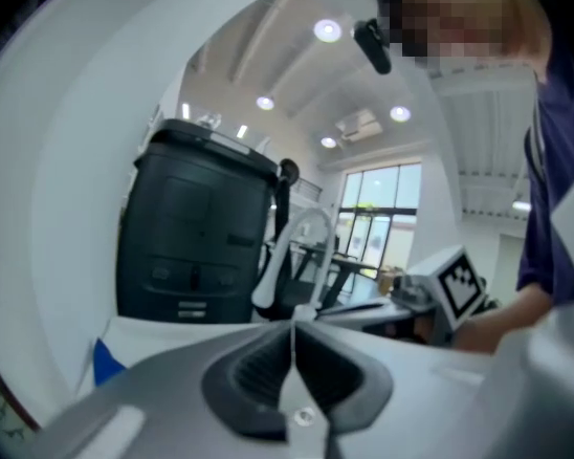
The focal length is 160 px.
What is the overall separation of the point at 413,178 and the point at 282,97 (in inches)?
190.50

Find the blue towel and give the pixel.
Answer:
[107, 362]

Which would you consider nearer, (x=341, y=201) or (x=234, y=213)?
(x=234, y=213)

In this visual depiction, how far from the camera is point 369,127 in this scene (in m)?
4.246

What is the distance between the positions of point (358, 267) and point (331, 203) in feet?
19.494

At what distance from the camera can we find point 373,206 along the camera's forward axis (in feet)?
16.298

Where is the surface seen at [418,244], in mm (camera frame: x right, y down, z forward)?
(3348, 333, 3297)

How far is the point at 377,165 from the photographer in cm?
492.3

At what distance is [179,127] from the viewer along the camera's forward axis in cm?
35.9

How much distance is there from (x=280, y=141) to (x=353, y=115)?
2.639 meters

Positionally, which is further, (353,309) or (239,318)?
(239,318)

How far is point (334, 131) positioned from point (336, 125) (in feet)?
1.645

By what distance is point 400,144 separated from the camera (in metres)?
3.816

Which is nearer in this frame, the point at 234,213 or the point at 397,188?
the point at 234,213

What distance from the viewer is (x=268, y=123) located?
501.2cm

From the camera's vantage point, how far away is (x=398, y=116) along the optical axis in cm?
315.9

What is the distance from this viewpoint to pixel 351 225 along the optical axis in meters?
5.503

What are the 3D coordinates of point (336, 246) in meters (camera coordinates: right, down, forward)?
(1.836, 0.626, 5.614)
